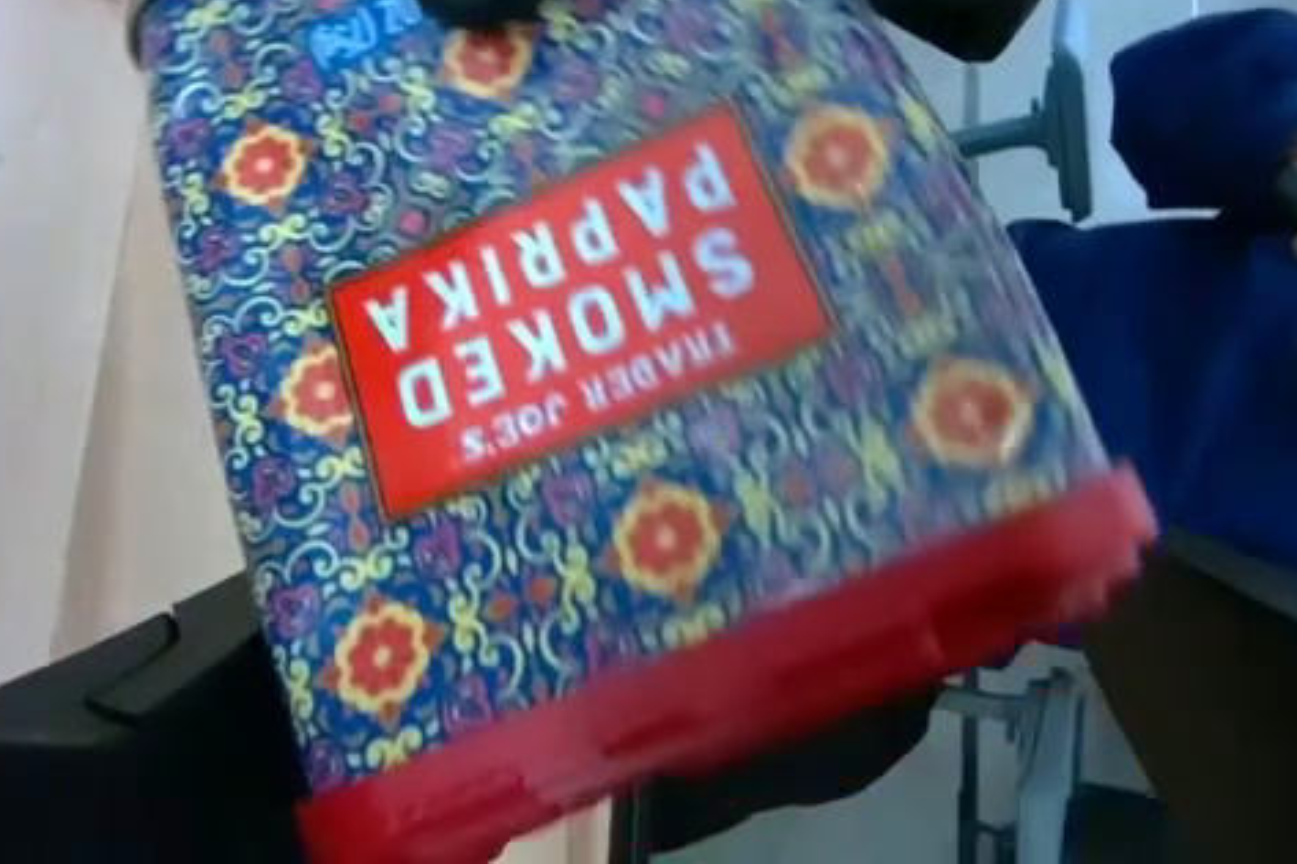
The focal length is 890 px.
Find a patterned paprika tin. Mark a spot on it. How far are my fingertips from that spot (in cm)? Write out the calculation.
Where the fingertips would meet: pixel (753, 534), depth ≈ 11.0 cm
Patterned paprika tin: pixel (667, 464), depth ≈ 6.3 cm
Ahead = object depth − fingertip depth = 6.3 − 11.0 = -4.7 cm
Right of the fingertips ≈ -1.0 cm
Down from the fingertips ≈ -1.3 cm
Straight-line distance = √(ahead² + right² + down²) = √((-4.7)² + (-1.0)² + (-1.3)²) = 5.0 cm
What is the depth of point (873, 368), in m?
0.062
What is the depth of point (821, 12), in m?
0.067
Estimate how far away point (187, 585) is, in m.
0.245
